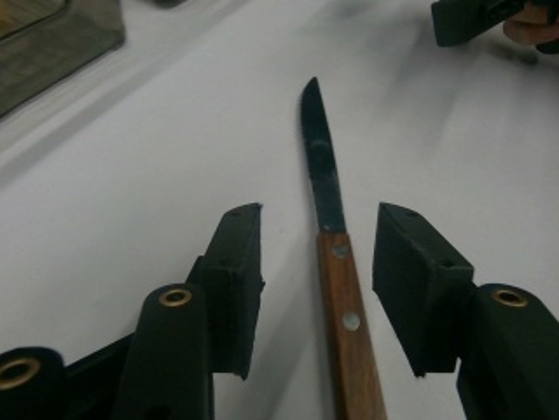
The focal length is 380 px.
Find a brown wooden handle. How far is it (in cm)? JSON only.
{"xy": [357, 392], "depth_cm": 11.7}
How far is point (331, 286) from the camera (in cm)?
13.7
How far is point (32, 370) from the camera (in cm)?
5.3
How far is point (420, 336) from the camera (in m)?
0.076
